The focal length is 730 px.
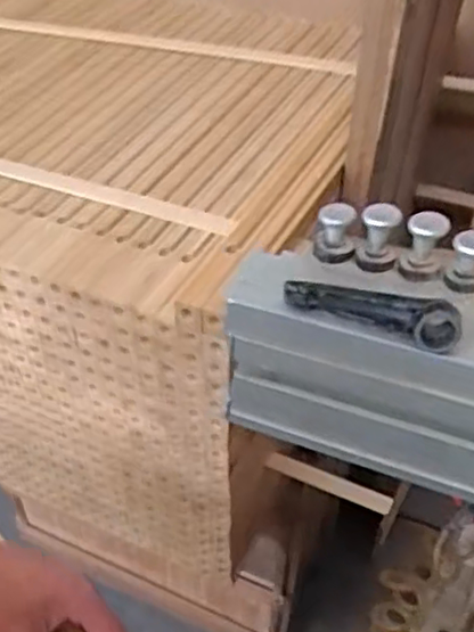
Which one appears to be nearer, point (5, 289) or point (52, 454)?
point (5, 289)

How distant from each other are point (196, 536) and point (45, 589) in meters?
0.49

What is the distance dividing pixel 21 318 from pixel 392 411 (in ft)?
1.55

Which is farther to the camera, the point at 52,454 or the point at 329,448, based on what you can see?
the point at 52,454

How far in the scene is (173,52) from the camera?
3.733 ft

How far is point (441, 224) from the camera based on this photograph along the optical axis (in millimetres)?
416

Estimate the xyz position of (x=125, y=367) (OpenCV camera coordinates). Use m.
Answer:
(-0.111, 0.053, 0.719)

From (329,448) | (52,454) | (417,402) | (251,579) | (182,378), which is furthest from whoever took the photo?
(251,579)

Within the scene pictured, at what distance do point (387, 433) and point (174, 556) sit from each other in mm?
615

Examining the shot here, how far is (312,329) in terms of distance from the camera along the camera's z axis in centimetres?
41.0

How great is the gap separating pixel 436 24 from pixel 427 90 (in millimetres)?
101

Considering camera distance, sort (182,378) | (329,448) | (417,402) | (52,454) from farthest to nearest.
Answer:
(52,454), (182,378), (329,448), (417,402)

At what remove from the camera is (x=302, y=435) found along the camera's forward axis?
0.46 metres

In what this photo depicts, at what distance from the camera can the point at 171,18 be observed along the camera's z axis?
127.5 centimetres

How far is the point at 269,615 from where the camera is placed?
1.39 metres

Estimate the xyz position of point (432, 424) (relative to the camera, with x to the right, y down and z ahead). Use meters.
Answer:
(0.105, 0.061, 0.405)

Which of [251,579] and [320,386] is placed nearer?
[320,386]

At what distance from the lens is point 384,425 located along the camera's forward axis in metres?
0.42

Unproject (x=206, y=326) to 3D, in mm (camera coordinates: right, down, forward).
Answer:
(-26, 12, 617)

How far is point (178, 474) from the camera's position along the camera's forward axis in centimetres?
80.7

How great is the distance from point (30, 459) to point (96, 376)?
31.7 centimetres

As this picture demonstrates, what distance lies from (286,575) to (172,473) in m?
0.54

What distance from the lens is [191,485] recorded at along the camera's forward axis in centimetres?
80.8
